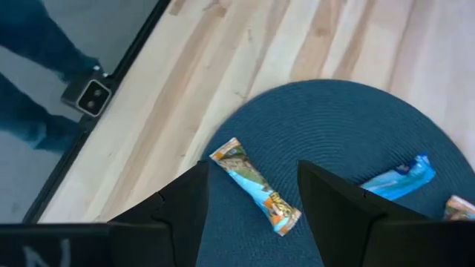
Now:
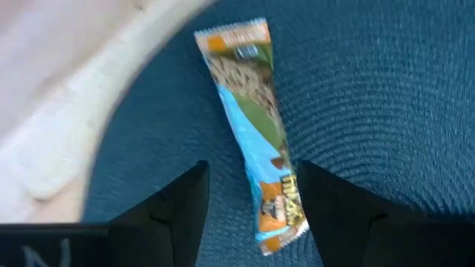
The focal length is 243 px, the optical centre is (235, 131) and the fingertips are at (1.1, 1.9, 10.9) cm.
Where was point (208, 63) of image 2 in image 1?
[219, 163]
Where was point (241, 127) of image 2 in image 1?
[243, 182]
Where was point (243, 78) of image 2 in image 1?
[235, 163]
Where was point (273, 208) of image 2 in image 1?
[274, 211]
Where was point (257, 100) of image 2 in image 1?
[244, 169]
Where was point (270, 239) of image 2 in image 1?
[281, 228]
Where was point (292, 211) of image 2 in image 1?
[283, 209]
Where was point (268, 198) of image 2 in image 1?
[269, 207]
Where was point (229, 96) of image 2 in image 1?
[233, 172]
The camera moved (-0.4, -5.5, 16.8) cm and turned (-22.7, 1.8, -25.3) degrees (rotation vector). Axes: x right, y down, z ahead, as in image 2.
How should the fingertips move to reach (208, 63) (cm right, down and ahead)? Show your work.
Match in image 1: (219, 163)
Lens distortion: small
With the camera's turn undone = (219, 163) rotated by (22.7, -1.8, 25.3) degrees = (220, 56)
Disparity in x = 220 − 208 = 12 px
Pixels from centre = 220 − 235 = -15 px
Depth = (focal length × move right − pixels from centre × move ahead) / disparity = (243 × (-0.4) − (-15) × 16.8) / 12 = (-97.2 − (-252)) / 12 = 154.8 / 12 = 12.9 cm
Right of the camera = (x − centre x) × depth / focal length = (208 − 235) × 12.9 / 243 = -1.4 cm
Down from the camera = (y − centre y) × depth / focal length = (63 − 131) × 12.9 / 243 = -3.6 cm
From the fingertips = (right, down, depth) − fingertips = (-1.4, -3.6, 12.9) − (1.1, 1.9, 10.9) = (-2.5, -5.5, 2.0) cm
If I closed now, would that point be between the fingertips? no
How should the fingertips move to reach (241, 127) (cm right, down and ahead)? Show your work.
Match in image 1: (243, 182)
Lens distortion: small
With the camera's turn undone = (243, 182) rotated by (22.7, -1.8, 25.3) degrees = (234, 84)
Disparity in y = 84 − 127 = -43 px
Pixels from centre = 84 − 131 = -47 px
Depth = (focal length × move down − pixels from centre × move ahead) / disparity = (243 × (-5.5) − (-47) × 16.8) / (-43) = (-1336.5 − (-789.6)) / (-43) = -546.9 / (-43) = 12.7 cm
Right of the camera = (x − centre x) × depth / focal length = (241 − 235) × 12.7 / 243 = 0.3 cm
Down from the camera = (y − centre y) × depth / focal length = (127 − 131) × 12.7 / 243 = -0.2 cm
From the fingertips = (right, down, depth) − fingertips = (0.3, -0.2, 12.7) − (1.1, 1.9, 10.9) = (-0.8, -2.1, 1.8) cm
If I closed now, would that point be between the fingertips? no
